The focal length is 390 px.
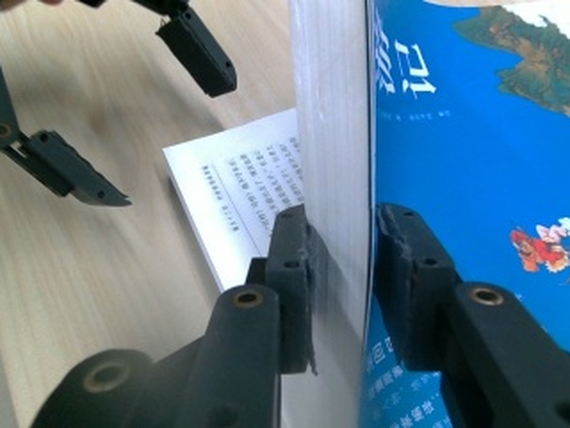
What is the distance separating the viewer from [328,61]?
0.266 ft

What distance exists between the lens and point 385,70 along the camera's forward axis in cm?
23.5

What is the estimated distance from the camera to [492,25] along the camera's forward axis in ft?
0.84

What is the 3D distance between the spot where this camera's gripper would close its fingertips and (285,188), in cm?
9.0

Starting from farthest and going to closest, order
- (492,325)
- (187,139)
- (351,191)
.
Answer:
1. (187,139)
2. (351,191)
3. (492,325)

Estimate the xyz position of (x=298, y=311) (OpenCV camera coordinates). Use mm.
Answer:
(3, 19, 77)

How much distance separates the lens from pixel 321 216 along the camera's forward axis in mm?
93

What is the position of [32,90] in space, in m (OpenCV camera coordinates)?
(-0.145, -0.072, 0.233)

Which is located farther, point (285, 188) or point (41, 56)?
point (41, 56)

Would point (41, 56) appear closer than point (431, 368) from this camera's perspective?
No

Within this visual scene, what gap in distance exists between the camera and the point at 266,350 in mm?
58

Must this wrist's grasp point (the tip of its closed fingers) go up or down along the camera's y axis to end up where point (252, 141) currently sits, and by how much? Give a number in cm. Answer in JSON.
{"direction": "up", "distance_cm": 4.5}

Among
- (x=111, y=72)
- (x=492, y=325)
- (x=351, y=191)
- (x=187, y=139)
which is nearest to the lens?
(x=492, y=325)

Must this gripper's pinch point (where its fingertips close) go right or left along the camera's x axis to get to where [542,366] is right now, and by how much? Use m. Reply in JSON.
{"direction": "right", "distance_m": 0.019}

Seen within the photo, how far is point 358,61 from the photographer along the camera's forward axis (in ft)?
0.26

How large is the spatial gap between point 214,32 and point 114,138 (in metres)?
0.10

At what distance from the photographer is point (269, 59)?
9.68 inches

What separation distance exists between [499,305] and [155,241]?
0.16 metres

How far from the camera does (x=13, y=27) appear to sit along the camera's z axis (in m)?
0.26

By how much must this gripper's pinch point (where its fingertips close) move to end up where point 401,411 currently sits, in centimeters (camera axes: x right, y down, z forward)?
(2.5, 6.3, 2.2)

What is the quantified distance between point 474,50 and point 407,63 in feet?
0.16

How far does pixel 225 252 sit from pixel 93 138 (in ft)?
0.34

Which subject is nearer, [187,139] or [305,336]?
[305,336]

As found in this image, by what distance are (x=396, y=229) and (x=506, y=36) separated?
238 millimetres

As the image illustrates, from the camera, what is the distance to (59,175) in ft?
0.49

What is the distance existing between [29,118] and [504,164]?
26.7cm

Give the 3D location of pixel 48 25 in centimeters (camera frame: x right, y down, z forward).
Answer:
(-15.1, -12.1, 25.7)
